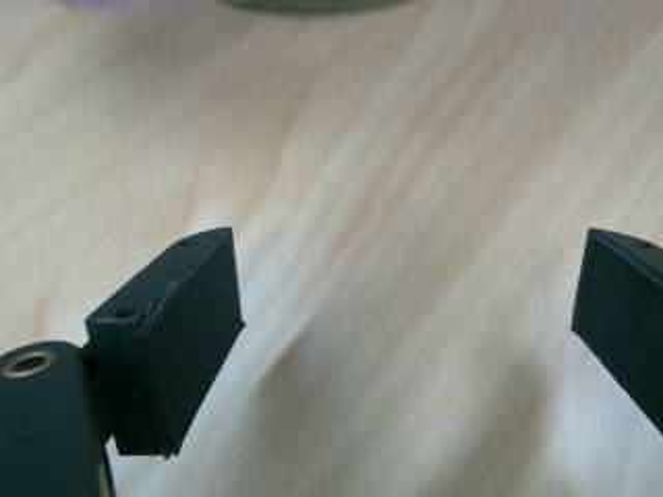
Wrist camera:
- Range to the point at (216, 282)?
- 0.086 metres
- How far away does the point at (197, 249) sit from the point where this was shot?
- 0.085 metres
- Range to the point at (307, 61)?
- 0.172 metres
- Which is at a greater distance from the camera, the point at (36, 30) or the point at (73, 326)?
- the point at (36, 30)
- depth of the point at (202, 133)
- 0.158 metres
- Range to the point at (27, 79)?
- 0.178 metres
- How far is the point at (307, 61) from the point at (197, 249)?
- 0.113 metres
